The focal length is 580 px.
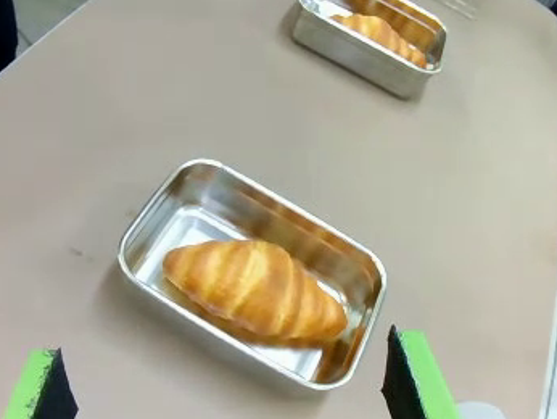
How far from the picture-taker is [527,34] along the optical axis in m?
0.89

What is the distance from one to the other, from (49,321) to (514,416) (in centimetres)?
40.7

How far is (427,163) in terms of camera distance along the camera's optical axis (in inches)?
24.70

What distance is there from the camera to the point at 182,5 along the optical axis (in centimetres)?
64.8

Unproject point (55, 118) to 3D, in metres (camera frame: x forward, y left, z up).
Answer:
(0.500, 0.202, 0.082)

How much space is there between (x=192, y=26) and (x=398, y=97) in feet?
0.83

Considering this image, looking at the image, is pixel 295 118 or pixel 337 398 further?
pixel 295 118

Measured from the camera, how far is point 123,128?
52.0 centimetres

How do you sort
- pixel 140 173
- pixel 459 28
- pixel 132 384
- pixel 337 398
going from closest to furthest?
pixel 132 384, pixel 337 398, pixel 140 173, pixel 459 28

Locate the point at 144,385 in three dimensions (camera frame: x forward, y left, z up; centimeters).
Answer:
(39.7, 9.4, -12.7)

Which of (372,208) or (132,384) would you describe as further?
(372,208)

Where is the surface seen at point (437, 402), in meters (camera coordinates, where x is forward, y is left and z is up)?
(0.120, -0.035, -0.042)

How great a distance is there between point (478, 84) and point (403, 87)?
0.17m

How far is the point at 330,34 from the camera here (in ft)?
2.09

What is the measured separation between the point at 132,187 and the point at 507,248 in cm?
39.3

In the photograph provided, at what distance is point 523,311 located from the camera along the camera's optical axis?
55.7 centimetres

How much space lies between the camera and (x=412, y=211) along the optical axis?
1.904 ft

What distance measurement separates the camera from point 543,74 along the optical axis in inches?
33.06

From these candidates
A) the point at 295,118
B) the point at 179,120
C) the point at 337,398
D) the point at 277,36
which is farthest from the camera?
the point at 277,36

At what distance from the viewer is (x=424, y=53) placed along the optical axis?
71.3 centimetres

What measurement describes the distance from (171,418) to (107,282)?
115mm

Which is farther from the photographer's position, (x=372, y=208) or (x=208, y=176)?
(x=372, y=208)

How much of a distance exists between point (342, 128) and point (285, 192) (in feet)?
0.40
